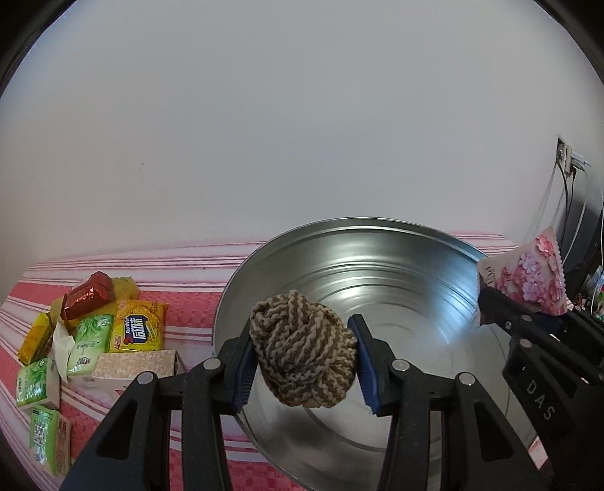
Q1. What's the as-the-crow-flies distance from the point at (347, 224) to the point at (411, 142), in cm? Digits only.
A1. 18.0

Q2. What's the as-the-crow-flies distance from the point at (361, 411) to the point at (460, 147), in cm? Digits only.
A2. 39.5

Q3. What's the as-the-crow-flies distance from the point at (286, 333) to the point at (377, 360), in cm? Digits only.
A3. 3.9

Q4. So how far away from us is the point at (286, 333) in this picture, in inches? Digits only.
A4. 3.7

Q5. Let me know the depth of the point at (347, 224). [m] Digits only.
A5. 0.234

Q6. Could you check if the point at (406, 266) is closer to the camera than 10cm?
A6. no

